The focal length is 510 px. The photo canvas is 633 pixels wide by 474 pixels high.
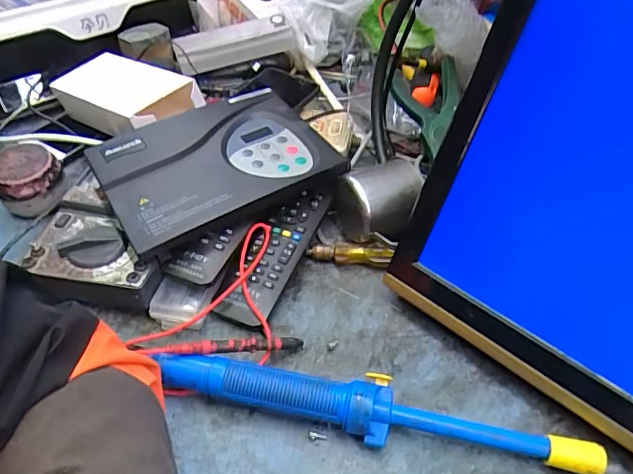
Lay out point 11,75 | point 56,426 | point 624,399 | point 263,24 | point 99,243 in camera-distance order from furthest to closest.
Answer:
1. point 263,24
2. point 11,75
3. point 99,243
4. point 624,399
5. point 56,426

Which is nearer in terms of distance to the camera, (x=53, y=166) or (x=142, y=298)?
(x=142, y=298)

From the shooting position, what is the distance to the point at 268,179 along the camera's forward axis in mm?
449

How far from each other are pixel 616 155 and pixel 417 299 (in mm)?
270

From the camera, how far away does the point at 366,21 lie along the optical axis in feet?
2.278

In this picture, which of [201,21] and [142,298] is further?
[201,21]

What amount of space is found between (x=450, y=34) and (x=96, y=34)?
1.370ft

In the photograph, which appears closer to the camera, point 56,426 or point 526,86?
point 56,426

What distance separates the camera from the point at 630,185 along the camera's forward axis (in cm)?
52.8

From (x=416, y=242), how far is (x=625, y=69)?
216mm

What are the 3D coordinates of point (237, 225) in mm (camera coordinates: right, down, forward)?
(-67, -10, 433)

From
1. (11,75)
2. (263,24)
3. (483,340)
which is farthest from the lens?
(263,24)

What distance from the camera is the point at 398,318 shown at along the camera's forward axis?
1.387 feet

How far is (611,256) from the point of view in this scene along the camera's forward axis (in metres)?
0.605

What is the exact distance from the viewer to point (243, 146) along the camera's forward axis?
0.483 meters

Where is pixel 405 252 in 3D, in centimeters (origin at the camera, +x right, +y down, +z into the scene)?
(7.2, 1.3, 41.0)

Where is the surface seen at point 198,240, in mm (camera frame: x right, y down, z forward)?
(-97, 3, 422)

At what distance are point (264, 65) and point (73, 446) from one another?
0.552 metres

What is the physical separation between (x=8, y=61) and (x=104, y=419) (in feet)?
1.641

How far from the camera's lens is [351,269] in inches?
18.15

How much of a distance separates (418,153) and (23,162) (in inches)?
15.60

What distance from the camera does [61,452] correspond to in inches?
8.79

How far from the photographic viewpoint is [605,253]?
604 mm
